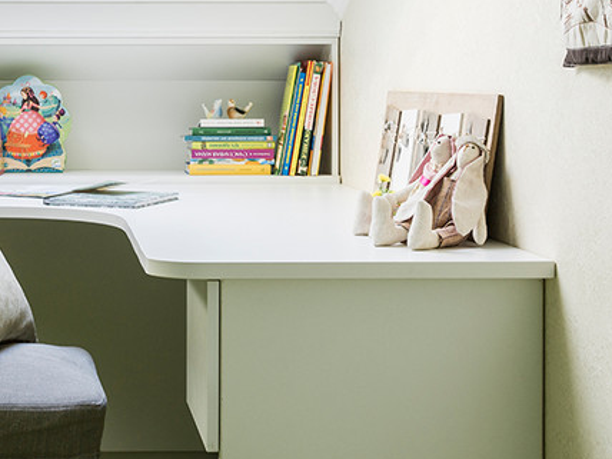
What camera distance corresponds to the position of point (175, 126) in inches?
119

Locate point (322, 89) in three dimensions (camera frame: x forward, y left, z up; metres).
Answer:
(2.87, -0.04, 0.36)

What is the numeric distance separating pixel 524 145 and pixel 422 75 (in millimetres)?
503

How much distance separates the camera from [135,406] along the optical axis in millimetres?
2880

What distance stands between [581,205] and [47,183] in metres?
1.58

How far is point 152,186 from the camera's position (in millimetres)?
2732

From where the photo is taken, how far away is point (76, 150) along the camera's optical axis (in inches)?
118

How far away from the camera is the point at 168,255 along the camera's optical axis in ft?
5.25

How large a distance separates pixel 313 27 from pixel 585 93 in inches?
56.4

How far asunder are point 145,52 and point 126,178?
1.08ft

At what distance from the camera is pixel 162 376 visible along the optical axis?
2.89 metres

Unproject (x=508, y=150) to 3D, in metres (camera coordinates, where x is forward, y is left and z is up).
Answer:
(1.78, -0.32, 0.13)

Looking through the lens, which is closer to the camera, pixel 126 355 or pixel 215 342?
pixel 215 342

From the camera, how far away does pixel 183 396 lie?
290cm

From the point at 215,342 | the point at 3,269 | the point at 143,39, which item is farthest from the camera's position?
the point at 143,39

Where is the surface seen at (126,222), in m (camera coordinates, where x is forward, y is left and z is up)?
(2.02, 0.33, 0.01)

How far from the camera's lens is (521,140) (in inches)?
67.4

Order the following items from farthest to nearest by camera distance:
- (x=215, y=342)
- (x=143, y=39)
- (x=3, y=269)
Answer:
(x=143, y=39), (x=3, y=269), (x=215, y=342)

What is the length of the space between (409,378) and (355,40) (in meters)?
1.30

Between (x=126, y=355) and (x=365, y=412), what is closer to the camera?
(x=365, y=412)

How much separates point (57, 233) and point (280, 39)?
755 mm

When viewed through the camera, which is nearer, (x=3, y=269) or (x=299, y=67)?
(x=3, y=269)

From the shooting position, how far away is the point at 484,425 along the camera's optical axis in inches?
63.9
